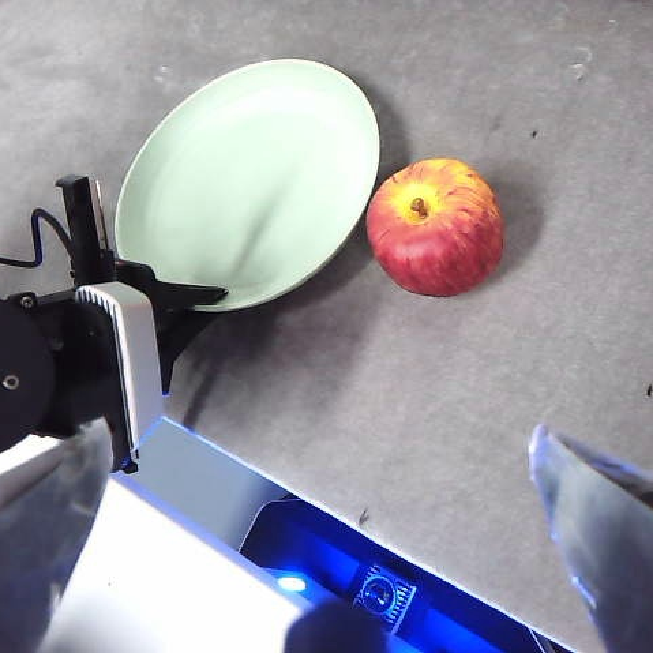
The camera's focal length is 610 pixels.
* **the apple z-depth (cm):** 31.0
* **the green plate depth (cm):** 45.2
* **the apple - width (cm):** 6.8
